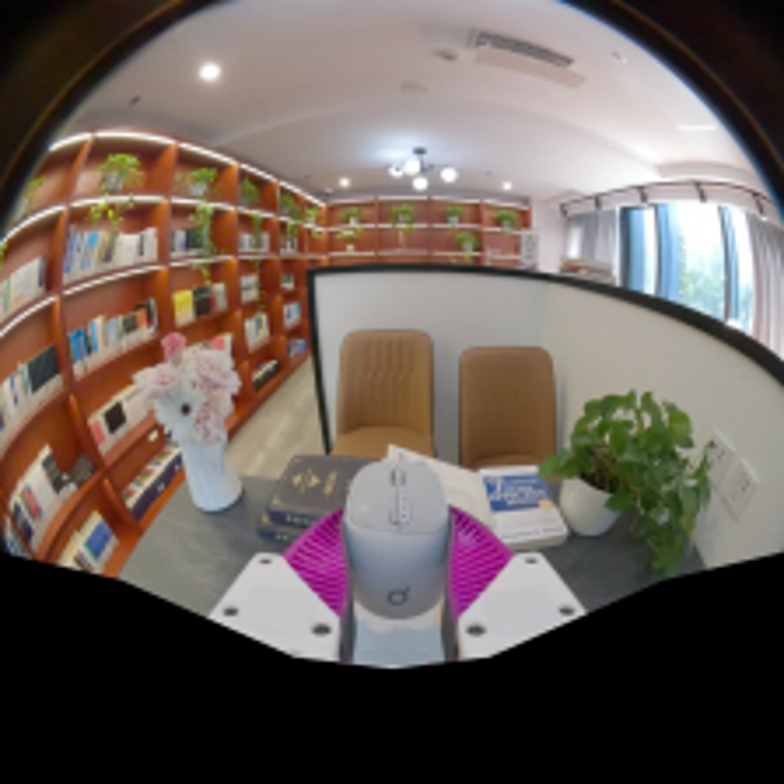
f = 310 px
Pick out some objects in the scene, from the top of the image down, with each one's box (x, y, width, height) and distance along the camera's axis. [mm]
ceiling light fixture: [388, 147, 70, 42], 2093 mm
green potted plant: [175, 168, 42, 32], 1413 mm
green potted plant: [242, 175, 17, 31], 2079 mm
green potted plant: [392, 203, 24, 45], 4128 mm
green potted plant: [444, 206, 22, 18], 4068 mm
green potted plant: [340, 206, 20, 18], 4208 mm
green potted plant: [494, 210, 28, 21], 3934 mm
grey curtain: [567, 210, 53, 63], 3021 mm
green potted plant: [452, 231, 28, 31], 4194 mm
brown leather chair: [332, 329, 102, 129], 1347 mm
pink flower: [161, 332, 25, 32], 386 mm
brown leather chair: [458, 346, 98, 123], 1106 mm
white flower vase: [182, 441, 60, 70], 522 mm
open book: [385, 444, 182, 106], 522 mm
black book: [266, 455, 105, 73], 530 mm
blue and white book: [480, 466, 90, 84], 519 mm
white flower vase: [560, 480, 60, 56], 434 mm

